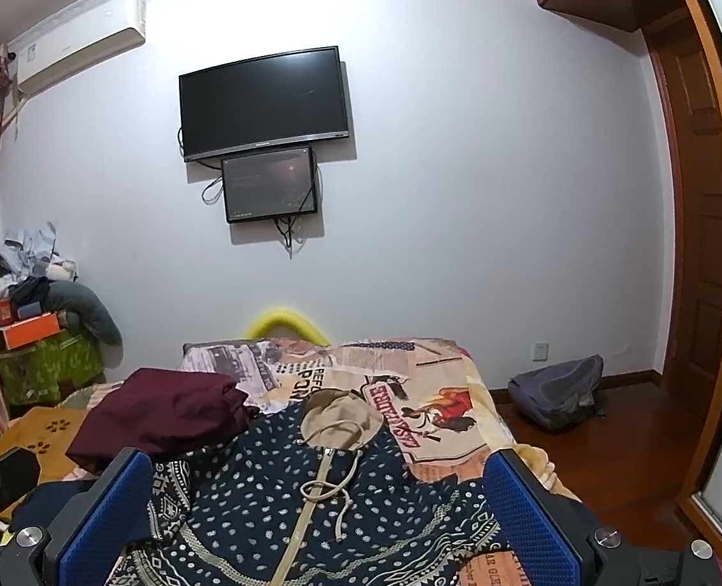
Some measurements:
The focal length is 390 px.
The surface at x=278, y=132 is how far from the camera? Roughly is fine. Answer: 1.5 meters.
Which is at less depth: the surface at x=376, y=12 or the bed @ x=453, y=382? Answer: The bed @ x=453, y=382.
Can you estimate how far the bed @ x=453, y=382 is from the surface at x=321, y=478? Roughly is fine. Answer: 0.5 meters.
Give me the depth of the surface at x=226, y=84. Roughly is fine. Answer: 1.5 meters.
